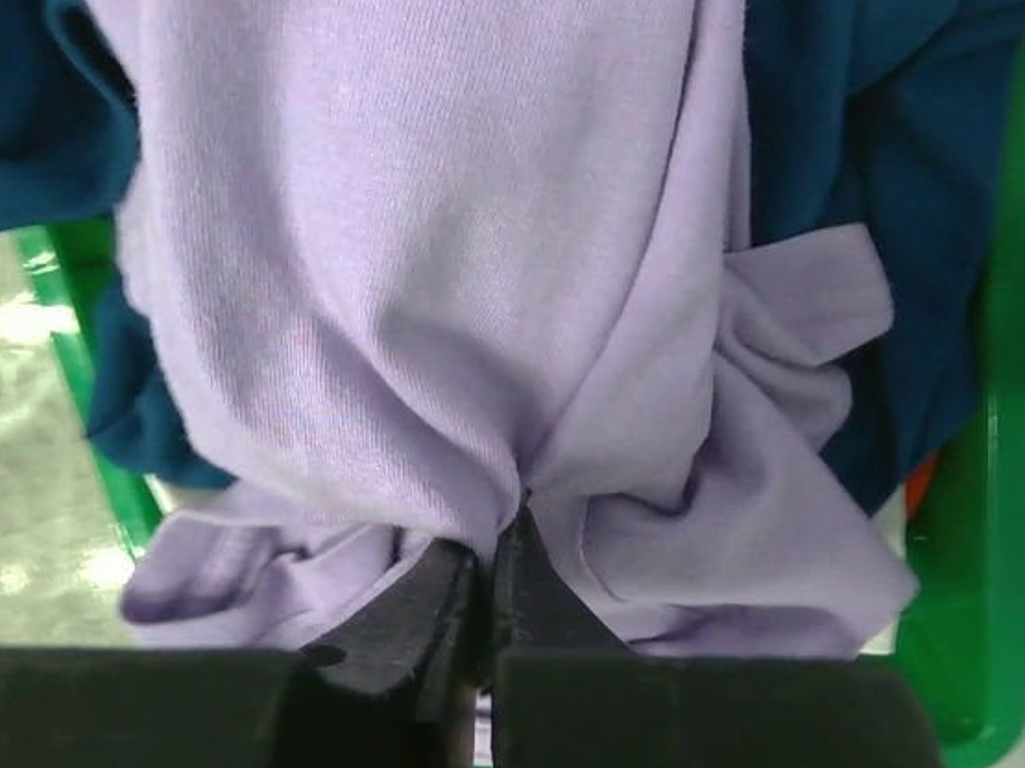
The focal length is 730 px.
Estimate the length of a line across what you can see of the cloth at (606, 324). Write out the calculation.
Physical span ≈ 14.4 cm
Edges: (152, 324), (887, 324)
Span in the image = 887 − 152 = 735 px
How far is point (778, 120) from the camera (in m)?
0.13
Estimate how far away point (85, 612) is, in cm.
28.7
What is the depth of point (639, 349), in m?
0.12
